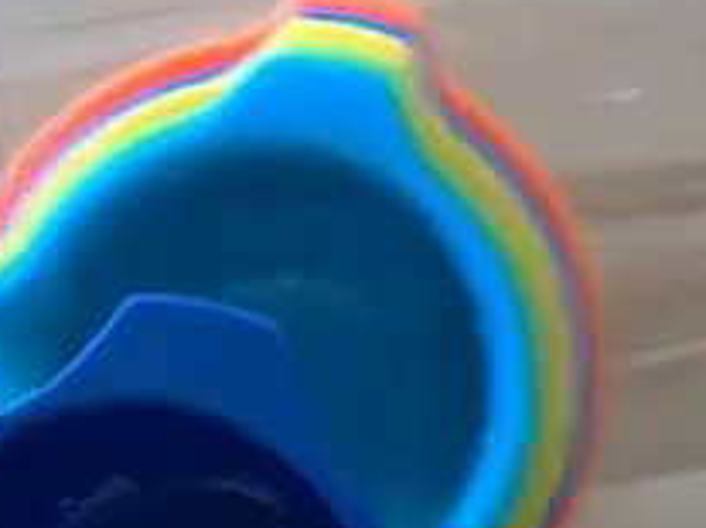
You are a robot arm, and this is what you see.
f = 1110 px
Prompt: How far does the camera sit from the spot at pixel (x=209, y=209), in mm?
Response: Estimated at 135 mm.

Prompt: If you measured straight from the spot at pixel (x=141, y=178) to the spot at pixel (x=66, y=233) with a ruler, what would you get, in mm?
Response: Roughly 11 mm in a straight line.

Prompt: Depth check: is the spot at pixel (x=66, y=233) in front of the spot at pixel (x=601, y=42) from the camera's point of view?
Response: Yes

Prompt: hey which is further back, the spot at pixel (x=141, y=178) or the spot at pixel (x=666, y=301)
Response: Farther: the spot at pixel (x=666, y=301)

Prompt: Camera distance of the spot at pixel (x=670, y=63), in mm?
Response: 200 mm or so.

